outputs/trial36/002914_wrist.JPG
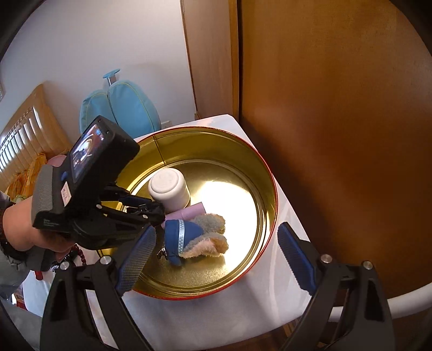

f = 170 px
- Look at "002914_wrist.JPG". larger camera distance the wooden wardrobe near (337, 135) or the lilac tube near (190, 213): The lilac tube
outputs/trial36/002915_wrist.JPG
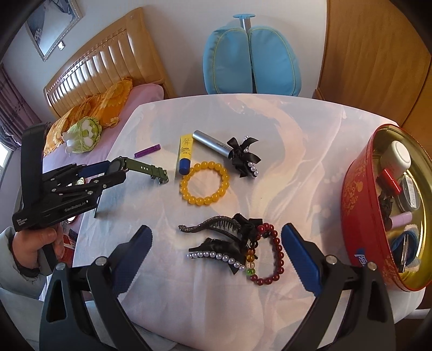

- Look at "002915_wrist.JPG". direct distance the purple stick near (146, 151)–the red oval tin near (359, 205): 36.4 centimeters
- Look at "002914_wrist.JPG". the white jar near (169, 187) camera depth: 23.2 centimeters
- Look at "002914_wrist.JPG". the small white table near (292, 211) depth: 26.3 centimeters
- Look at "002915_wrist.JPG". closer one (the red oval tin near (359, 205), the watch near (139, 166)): The red oval tin
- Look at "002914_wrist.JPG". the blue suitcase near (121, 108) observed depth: 65.8 centimeters
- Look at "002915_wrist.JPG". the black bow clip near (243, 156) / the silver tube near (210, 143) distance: 6.7 centimeters
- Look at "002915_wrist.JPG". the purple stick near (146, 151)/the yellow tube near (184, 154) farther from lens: The purple stick
